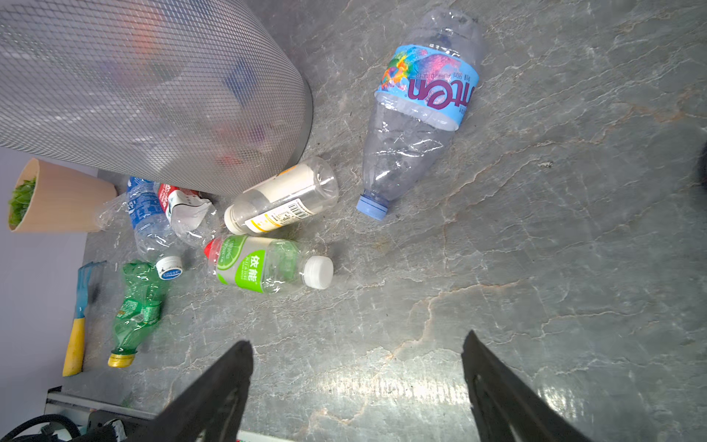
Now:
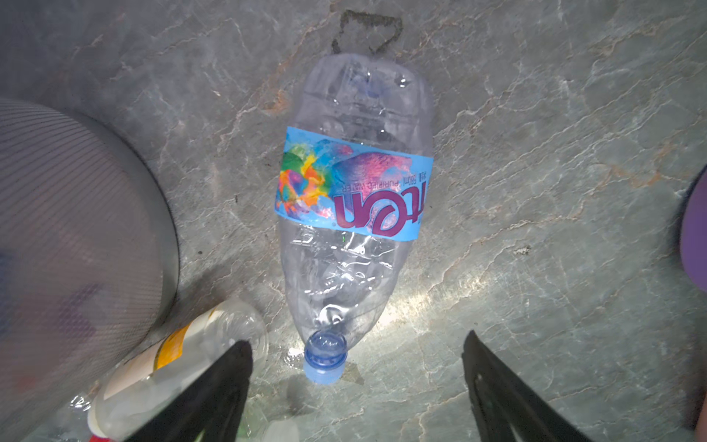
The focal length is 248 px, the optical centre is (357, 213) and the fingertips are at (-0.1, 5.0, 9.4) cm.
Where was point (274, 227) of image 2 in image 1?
[366, 130]
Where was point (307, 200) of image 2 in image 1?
[395, 79]
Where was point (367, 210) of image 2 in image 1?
[427, 91]
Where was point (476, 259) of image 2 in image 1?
[504, 166]
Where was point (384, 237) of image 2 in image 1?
[434, 109]
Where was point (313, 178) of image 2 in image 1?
[402, 67]
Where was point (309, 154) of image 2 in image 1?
[403, 55]
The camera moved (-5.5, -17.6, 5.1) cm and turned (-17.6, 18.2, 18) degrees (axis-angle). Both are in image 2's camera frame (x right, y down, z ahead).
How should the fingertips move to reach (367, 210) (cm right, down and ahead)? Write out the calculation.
Same point in image 1: (427, 91)
Lens distortion: small
Corrected for the turn = (427, 91) rotated by (17.6, -18.2, -18) degrees = (290, -28)
Disparity in y = -28 − 210 = -238 px
Pixels from centre = -28 − 213 = -241 px
Depth = (focal length × move down − pixels from centre × move ahead) ÷ disparity = (248 × (-17.6) − (-241) × 5.1) ÷ (-238) = (-4364.8 − (-1229.1)) ÷ (-238) = -3135.7 ÷ (-238) = 13.2 cm
Right of the camera = (x − centre x) × depth ÷ focal length = (367 − 357) × 13.2 ÷ 248 = 0.5 cm
Down from the camera = (y − centre y) × depth ÷ focal length = (210 − 213) × 13.2 ÷ 248 = -0.2 cm
From the fingertips = (right, down, depth) − fingertips = (0.5, -0.2, 13.2) − (-0.1, 5.0, 9.4) = (0.6, -5.2, 3.8) cm
Is that point where the fingertips would close? no
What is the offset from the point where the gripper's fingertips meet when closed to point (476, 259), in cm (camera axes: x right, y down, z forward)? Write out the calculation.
Same point in image 1: (504, 166)
Lens distortion: small
Corrected for the turn = (504, 166) rotated by (17.6, -18.2, -18) degrees = (392, 58)
Disparity in y = 58 − 259 = -201 px
Pixels from centre = 58 − 213 = -155 px
Depth = (focal length × move down − pixels from centre × move ahead) ÷ disparity = (248 × (-17.6) − (-155) × 5.1) ÷ (-201) = (-4364.8 − (-790.5)) ÷ (-201) = -3574.3 ÷ (-201) = 17.8 cm
Right of the camera ≈ 8.5 cm
Down from the camera ≈ 3.1 cm
From the fingertips = (right, down, depth) − fingertips = (8.5, 3.1, 17.8) − (-0.1, 5.0, 9.4) = (8.6, -1.9, 8.4) cm
Is that point where the fingertips would close? no
